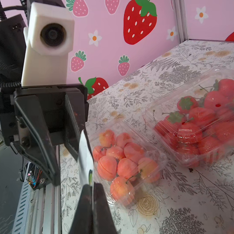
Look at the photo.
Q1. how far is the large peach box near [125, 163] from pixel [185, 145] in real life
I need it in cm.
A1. Approximately 11.6cm.

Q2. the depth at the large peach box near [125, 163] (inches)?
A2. 12.5in or so.

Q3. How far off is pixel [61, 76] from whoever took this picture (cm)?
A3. 14.9cm, roughly.

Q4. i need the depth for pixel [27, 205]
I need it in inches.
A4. I'd estimate 14.6in.

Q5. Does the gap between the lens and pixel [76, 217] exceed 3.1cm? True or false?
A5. True

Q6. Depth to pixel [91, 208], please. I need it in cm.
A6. Looks like 7.6cm.

